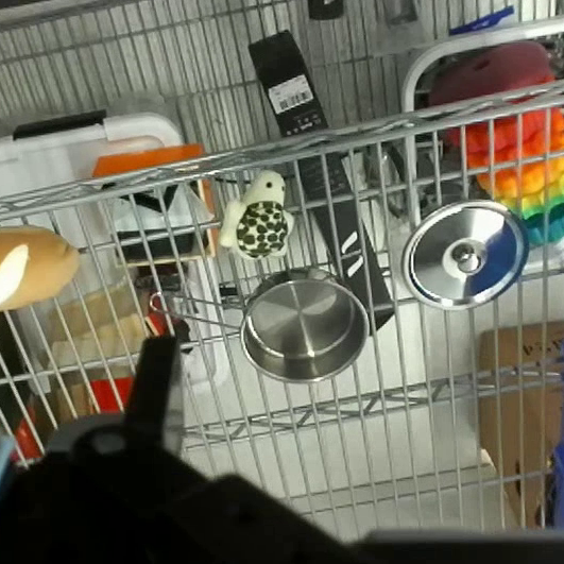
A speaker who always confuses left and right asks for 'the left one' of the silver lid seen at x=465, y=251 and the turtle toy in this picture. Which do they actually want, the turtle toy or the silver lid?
The silver lid.
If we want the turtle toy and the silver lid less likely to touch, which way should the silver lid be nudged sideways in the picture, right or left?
Right.
